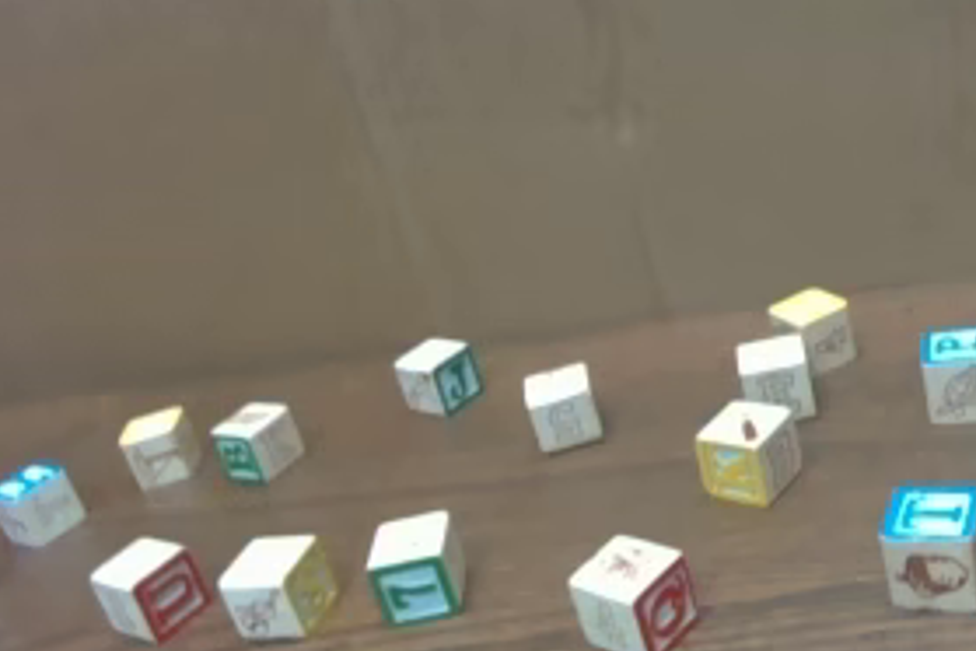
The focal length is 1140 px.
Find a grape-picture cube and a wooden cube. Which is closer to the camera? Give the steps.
Grape-picture cube: at (278, 582), depth ≈ 44.4 cm
Wooden cube: at (634, 600), depth ≈ 38.1 cm
Comparison: 38.1 < 44.4
Closer to the camera: wooden cube
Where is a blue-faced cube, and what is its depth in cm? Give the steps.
Location: (928, 530)
Opposite edges: (935, 488), (935, 610)
Span in the image = 610 − 488 = 122 px
True span ≈ 4.1 cm
Depth = focal length × true span / span in the image = 1140 × 4.1 / 122 = 38.3 cm
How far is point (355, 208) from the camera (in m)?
0.68
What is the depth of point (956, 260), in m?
0.61
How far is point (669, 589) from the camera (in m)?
0.39
